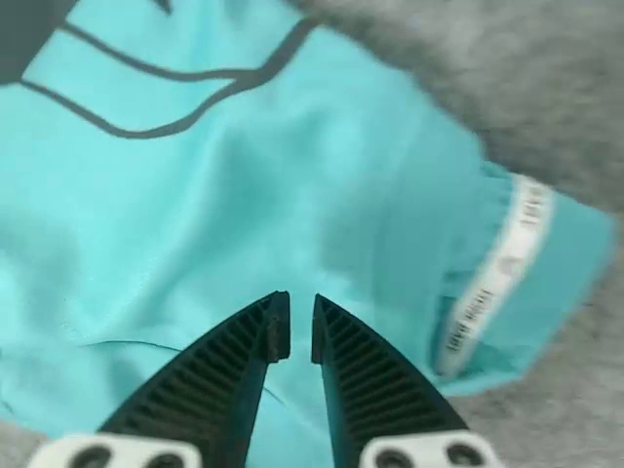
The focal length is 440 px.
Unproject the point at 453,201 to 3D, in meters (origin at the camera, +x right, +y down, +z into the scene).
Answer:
(0.039, -0.010, 0.131)

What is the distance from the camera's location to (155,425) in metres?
0.079

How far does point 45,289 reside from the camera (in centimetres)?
15.8

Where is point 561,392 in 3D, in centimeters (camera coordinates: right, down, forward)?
(9.6, 6.3, 17.6)

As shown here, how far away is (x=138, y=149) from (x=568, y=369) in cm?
17.7

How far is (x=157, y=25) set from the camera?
127 mm

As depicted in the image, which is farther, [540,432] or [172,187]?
[540,432]

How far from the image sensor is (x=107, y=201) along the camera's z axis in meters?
0.150

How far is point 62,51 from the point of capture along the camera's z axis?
0.425ft

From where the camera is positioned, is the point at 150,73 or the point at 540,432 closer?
the point at 150,73

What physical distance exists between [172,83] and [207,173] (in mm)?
28

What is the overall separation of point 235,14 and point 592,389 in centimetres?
18.8

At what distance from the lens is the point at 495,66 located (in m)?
0.128

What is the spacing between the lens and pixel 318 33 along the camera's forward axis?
4.95 inches

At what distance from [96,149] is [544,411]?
19.6cm

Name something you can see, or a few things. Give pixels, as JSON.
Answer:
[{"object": "collar tape", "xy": [496, 284]}, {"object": "shirt", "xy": [195, 195]}]

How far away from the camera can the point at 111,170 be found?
0.481 feet

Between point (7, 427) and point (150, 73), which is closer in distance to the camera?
point (150, 73)
